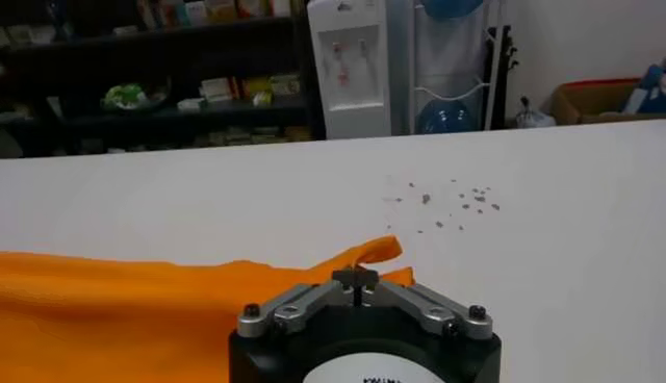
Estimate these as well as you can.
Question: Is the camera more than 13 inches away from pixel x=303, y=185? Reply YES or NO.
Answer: YES

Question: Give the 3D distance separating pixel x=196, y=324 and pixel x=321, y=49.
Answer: 130.6 centimeters

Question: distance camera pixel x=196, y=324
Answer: 26.3 centimeters

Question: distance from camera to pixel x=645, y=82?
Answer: 142.6 centimeters

